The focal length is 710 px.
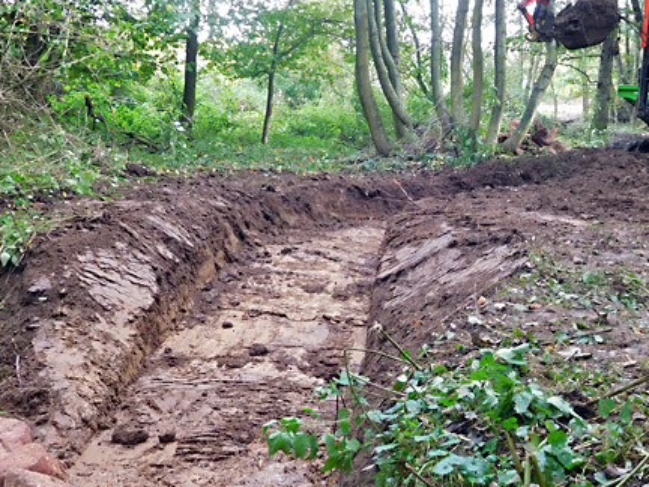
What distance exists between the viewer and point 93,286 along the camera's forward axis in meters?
5.80

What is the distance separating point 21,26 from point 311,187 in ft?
14.2

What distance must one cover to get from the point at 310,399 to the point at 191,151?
861cm

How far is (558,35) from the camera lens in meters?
9.90

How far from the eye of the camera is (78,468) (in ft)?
14.5

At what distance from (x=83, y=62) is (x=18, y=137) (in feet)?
4.62

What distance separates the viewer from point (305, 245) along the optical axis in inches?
361

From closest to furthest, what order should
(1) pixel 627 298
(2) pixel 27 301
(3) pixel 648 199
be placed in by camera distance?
1. (1) pixel 627 298
2. (2) pixel 27 301
3. (3) pixel 648 199

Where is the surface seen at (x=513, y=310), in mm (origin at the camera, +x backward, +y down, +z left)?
(-4023, 389, -1097)

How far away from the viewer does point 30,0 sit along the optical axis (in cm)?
748

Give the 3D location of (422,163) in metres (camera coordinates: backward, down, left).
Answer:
(-12.84, -1.45, -1.81)

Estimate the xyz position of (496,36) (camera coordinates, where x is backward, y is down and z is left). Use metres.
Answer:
(-12.24, -3.59, -3.01)

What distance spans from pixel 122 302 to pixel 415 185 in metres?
6.52

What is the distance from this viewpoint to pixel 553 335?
3.51 m

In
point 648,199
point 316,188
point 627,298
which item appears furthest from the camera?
point 316,188

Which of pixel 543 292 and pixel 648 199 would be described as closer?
pixel 543 292

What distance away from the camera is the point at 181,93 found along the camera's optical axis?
17.0 meters

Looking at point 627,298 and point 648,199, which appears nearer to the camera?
point 627,298

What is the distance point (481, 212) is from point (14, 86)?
493cm

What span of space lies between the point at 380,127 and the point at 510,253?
8620 mm

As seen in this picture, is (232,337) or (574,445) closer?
(574,445)

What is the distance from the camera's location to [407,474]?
8.50 feet

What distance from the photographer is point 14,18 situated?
7.74 meters
